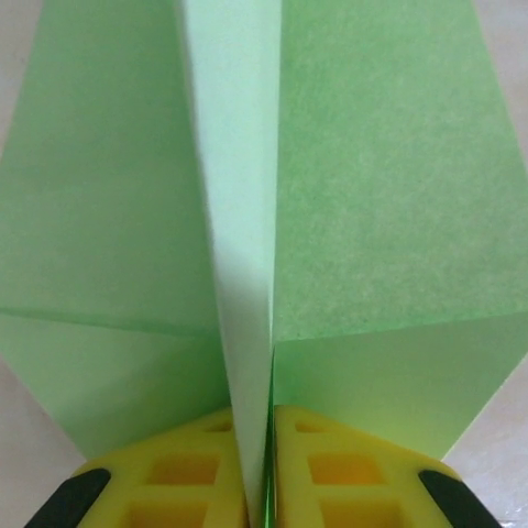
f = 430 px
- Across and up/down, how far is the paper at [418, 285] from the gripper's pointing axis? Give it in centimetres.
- right 3.1 centimetres, then up 3.1 centimetres
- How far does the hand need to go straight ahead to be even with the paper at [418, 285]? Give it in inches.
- 0.3 inches
